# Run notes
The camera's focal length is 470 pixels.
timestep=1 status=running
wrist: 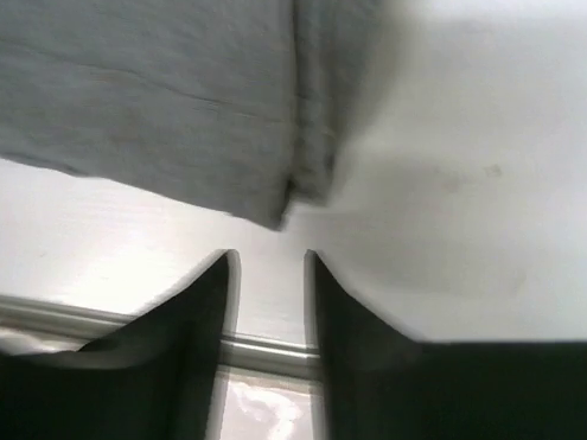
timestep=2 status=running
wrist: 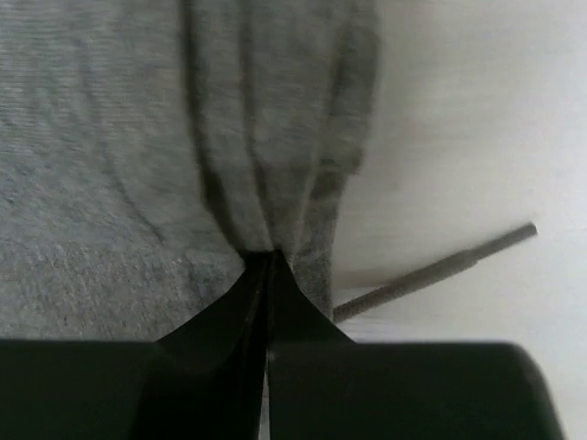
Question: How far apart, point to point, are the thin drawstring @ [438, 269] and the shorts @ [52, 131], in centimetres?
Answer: 12.4 cm

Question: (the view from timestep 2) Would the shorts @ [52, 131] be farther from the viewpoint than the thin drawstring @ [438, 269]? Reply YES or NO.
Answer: NO

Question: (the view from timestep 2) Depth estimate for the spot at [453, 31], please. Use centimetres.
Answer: 11.0 cm

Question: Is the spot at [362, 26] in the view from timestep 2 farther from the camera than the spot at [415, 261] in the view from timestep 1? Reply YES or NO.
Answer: NO

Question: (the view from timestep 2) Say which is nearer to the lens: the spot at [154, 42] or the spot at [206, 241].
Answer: the spot at [154, 42]

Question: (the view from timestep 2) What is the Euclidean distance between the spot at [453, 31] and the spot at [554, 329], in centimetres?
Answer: 11.0 cm

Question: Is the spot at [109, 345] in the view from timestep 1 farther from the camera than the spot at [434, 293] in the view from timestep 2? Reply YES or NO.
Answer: NO

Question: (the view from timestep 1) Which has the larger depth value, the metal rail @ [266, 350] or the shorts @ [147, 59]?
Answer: the metal rail

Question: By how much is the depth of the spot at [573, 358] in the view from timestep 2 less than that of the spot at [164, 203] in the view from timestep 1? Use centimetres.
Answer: 4.1 cm

